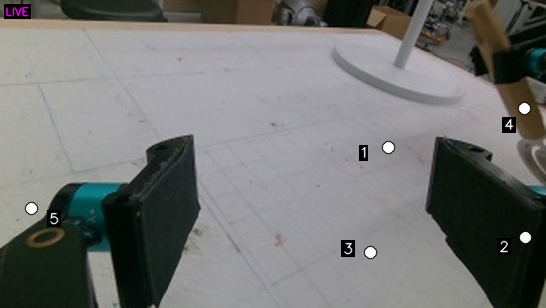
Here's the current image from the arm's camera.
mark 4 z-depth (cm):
24.8
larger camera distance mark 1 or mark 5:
mark 1
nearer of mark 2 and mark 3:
mark 2
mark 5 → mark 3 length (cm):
20.1
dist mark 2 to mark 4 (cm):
23.1
